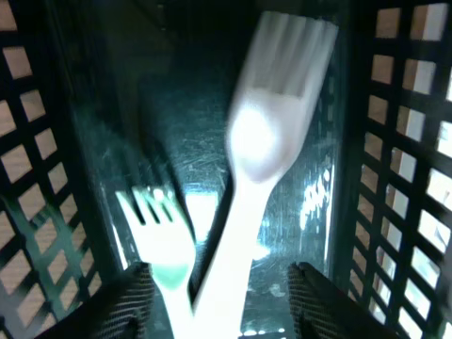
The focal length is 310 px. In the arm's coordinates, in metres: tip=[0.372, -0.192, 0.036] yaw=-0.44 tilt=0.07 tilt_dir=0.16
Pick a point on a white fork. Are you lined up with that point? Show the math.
White fork: pixel (281, 81)
Going straight down, the gripper lands at: (209, 214)
Error right in the image ≈ 0.024 m
Error up in the image ≈ 0.055 m
Image right, in the arm's axes = (cos(yaw), sin(yaw)) = (cos(-0.44), sin(-0.44)) = (0.905, -0.426)
Image up, in the arm's axes = (-sin(yaw), cos(yaw)) = (0.426, 0.905)
Move = error right × image right + error up × image up = 0.024 × (0.905, -0.426) + 0.055 × (0.426, 0.905) = (0.045, 0.040) m
New position = tip + move = (0.372, -0.192) + (0.045, 0.040) = (0.417, -0.152) m
Length of the move = √(0.045² + 0.040²) = 0.060 m
Lined up (within 0.02 m)? 0.060 ≥ 0.02, so no
